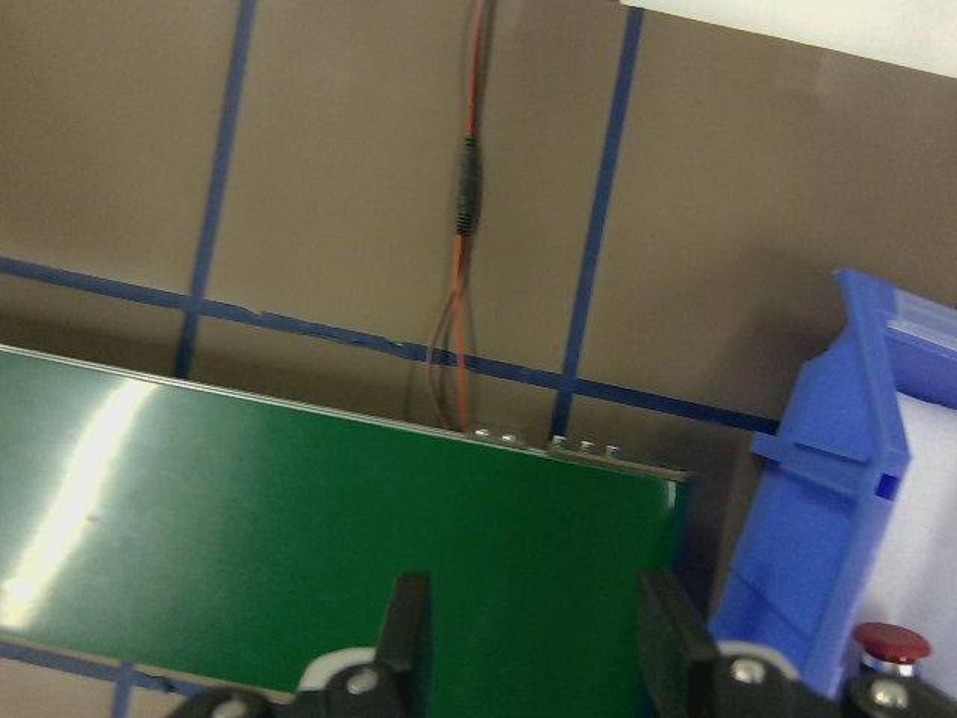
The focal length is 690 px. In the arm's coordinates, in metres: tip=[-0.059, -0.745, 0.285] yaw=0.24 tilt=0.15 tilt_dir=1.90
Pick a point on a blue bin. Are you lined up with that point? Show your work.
Blue bin: pixel (839, 456)
Spot straight below the gripper: (512, 492)
Error right in the picture ≈ 0.161 m
Error up in the picture ≈ 0.017 m
Picture right, in the arm's axes = (cos(yaw), sin(yaw)) = (cos(0.24), sin(0.24)) = (0.971, 0.238)
Picture up, in the arm's axes = (-sin(yaw), cos(yaw)) = (-0.238, 0.971)
Move = error right · picture right + error up · picture up = 0.161 · (0.971, 0.238) + 0.017 · (-0.238, 0.971) = (0.152, 0.055) m
Goal = tip + move = (-0.059, -0.745) + (0.152, 0.055) = (0.093, -0.690) m
Length of the move = √(0.152² + 0.055²) = 0.162 m
Lined up (within 0.02 m)? 0.162 ≥ 0.02, so no
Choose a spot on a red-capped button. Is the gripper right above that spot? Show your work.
Red-capped button: pixel (894, 643)
Spot straight below the gripper: (512, 492)
Error right in the picture ≈ 0.216 m
Error up in the picture ≈ -0.094 m
Picture right, in the arm's axes = (cos(yaw), sin(yaw)) = (cos(0.24), sin(0.24)) = (0.971, 0.238)
Picture up, in the arm's axes = (-sin(yaw), cos(yaw)) = (-0.238, 0.971)
Move = error right · picture right + error up · picture up = 0.216 · (0.971, 0.238) + (-0.094) · (-0.238, 0.971) = (0.232, -0.040) m
Goal = tip + move = (-0.059, -0.745) + (0.232, -0.040) = (0.173, -0.785) m
Length of the move = √(0.232² + (-0.040)²) = 0.235 m
Lined up (within 0.02 m)? 0.235 ≥ 0.02, so no
